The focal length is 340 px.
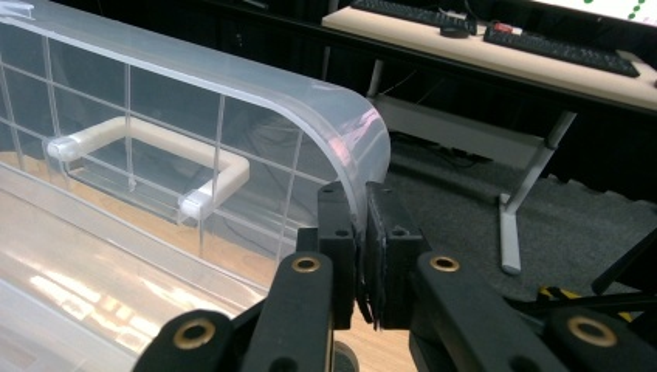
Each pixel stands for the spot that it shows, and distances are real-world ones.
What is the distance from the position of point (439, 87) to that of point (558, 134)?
56.5 centimetres

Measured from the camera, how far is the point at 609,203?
1755 mm

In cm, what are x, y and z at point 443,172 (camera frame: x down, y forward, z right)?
(-6.9, 178.2, 61.4)

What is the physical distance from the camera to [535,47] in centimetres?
104.9

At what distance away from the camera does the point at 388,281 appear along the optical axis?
7.6cm

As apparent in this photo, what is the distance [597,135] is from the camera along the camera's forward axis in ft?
5.342

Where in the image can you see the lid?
(341,132)

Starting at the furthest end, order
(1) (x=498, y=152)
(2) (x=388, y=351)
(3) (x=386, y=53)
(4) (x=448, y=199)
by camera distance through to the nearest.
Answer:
(4) (x=448, y=199), (1) (x=498, y=152), (3) (x=386, y=53), (2) (x=388, y=351)

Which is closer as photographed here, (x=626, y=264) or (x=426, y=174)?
(x=626, y=264)

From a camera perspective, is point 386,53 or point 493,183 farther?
point 493,183

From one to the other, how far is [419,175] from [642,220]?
1.135 meters

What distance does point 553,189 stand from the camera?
5.877 feet

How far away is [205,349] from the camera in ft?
0.168

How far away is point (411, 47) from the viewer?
0.890 m

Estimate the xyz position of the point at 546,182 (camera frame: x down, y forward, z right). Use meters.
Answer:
(-0.021, 1.842, 1.201)

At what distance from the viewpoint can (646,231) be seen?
1615 millimetres

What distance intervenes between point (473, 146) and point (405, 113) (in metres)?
0.332

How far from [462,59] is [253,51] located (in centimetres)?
119.5
